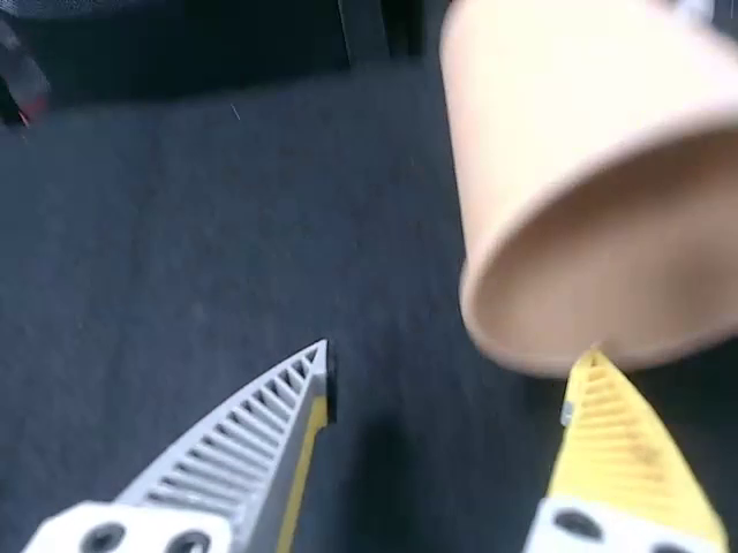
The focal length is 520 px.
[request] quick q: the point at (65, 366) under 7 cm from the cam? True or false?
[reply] False
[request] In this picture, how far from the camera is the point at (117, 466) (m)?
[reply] 0.147 m
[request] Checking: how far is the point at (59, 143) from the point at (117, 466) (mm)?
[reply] 136 mm
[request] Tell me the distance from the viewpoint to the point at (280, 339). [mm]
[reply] 160 mm
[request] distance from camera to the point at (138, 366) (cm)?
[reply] 16.2 cm
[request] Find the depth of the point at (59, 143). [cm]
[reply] 21.3 cm
